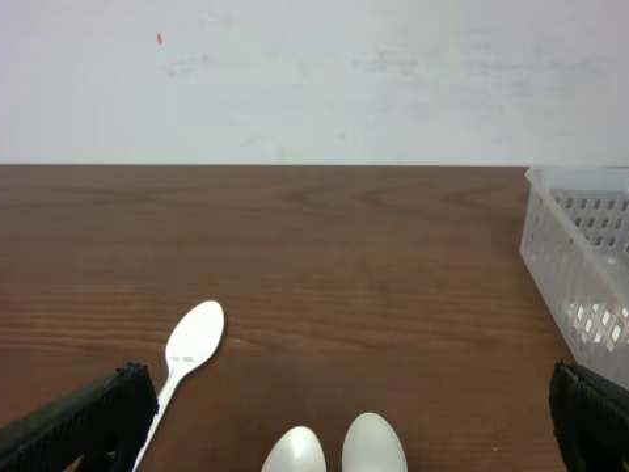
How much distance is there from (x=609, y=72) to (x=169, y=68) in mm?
582

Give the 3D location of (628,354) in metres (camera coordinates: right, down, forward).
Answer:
(0.174, 0.066, 0.221)

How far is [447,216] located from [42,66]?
1.785ft

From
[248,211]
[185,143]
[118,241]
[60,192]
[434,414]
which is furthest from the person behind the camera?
[185,143]

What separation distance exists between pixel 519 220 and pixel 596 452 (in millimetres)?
445

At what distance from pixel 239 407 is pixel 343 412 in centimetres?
6.9

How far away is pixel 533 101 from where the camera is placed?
0.56 metres

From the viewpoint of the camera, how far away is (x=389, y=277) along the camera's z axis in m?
0.40

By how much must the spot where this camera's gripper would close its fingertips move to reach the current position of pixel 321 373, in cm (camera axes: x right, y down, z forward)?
(-0.1, 6.4, 21.0)

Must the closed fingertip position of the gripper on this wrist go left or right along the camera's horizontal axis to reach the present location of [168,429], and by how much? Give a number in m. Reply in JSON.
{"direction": "left", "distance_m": 0.097}

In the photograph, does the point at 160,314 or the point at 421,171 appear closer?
the point at 160,314

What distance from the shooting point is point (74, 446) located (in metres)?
0.07

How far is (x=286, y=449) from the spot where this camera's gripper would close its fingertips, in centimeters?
17.6

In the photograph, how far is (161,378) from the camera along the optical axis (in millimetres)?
306

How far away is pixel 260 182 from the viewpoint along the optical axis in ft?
1.88

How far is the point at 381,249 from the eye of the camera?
435 millimetres

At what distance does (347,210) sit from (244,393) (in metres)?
0.27

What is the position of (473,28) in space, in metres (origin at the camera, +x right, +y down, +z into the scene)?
(0.199, -0.259, 0.515)

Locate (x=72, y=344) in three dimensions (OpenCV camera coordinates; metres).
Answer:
(-0.183, 0.082, 0.336)

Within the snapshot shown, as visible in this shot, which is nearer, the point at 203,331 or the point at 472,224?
the point at 203,331

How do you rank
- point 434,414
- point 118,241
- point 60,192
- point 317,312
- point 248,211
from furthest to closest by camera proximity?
point 60,192
point 248,211
point 118,241
point 317,312
point 434,414

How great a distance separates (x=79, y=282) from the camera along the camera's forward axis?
0.40 metres

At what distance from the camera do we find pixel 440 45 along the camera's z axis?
0.53 metres

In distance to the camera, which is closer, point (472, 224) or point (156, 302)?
point (156, 302)

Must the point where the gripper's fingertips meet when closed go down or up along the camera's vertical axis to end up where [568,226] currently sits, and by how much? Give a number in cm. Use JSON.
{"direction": "up", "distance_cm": 4.1}

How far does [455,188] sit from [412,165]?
0.09 m

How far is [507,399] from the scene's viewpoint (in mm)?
280
